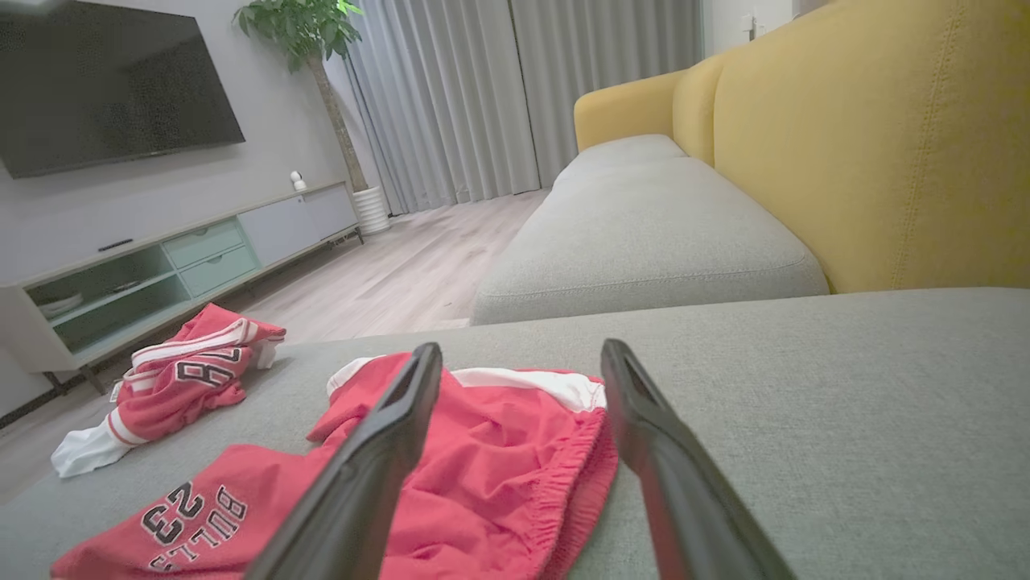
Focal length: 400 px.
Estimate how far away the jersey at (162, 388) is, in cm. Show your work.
Actual size ≈ 10.0 cm
Edges: (137, 350), (186, 425)
Size in pixels = √((186 − 137)² + (425 − 350)²) = 90 px
Distance = focal length × actual size ÷ size in pixels = 400 × 10.0 ÷ 90 = 44.4 cm
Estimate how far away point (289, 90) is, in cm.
304.4
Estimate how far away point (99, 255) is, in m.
1.654
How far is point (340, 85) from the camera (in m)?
3.574
